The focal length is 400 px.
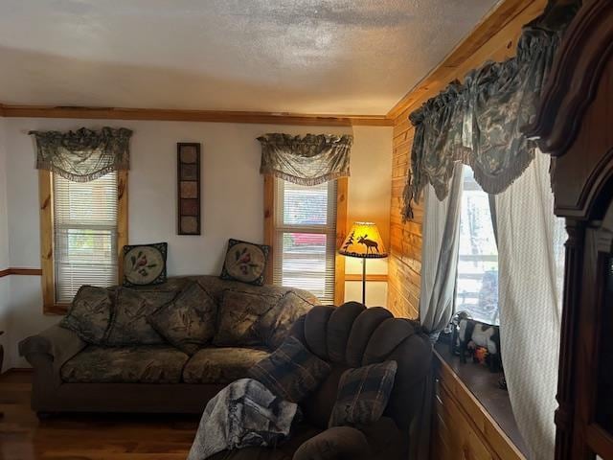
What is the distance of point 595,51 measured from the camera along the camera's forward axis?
0.70 metres

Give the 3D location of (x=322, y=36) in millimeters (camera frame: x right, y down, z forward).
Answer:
(78, -952, 1984)

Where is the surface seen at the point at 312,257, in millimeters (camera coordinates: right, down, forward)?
(60, 265, 3904)

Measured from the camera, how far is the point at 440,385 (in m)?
2.31

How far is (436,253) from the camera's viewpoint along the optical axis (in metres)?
2.34

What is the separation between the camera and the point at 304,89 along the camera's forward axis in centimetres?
293

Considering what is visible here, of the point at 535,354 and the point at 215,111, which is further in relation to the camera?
the point at 215,111

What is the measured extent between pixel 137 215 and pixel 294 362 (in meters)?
2.25

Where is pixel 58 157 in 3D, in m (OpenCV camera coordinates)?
(-2.31, -0.67, 3.75)

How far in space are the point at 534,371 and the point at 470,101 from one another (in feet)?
3.63

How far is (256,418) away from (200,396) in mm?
1012

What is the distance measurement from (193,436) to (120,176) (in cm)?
237

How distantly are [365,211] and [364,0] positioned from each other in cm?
239

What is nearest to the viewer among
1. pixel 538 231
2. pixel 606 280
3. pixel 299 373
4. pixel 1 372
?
pixel 606 280

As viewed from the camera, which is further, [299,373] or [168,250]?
[168,250]

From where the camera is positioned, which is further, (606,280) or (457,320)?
(457,320)

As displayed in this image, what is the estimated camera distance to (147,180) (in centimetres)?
383

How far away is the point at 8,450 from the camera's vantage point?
2703 mm

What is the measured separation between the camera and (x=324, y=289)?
392cm

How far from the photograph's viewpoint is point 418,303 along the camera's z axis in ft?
9.37

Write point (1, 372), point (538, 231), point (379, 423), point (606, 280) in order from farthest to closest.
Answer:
point (1, 372), point (379, 423), point (538, 231), point (606, 280)

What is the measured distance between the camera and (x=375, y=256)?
3352 millimetres

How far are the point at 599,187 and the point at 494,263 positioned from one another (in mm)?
1549
